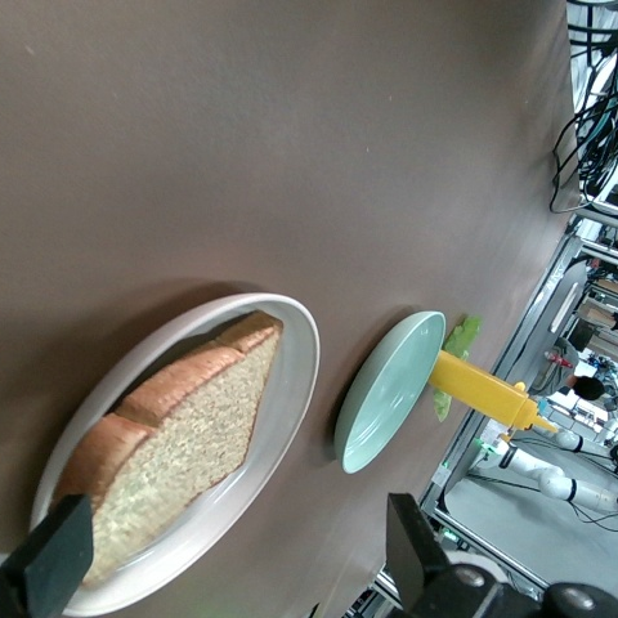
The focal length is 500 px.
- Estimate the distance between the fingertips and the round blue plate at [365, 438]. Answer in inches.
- About 17.6 inches.
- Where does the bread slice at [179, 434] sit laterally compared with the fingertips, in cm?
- 3.2 centimetres left.
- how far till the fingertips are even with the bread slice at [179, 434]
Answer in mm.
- About 63 millimetres.
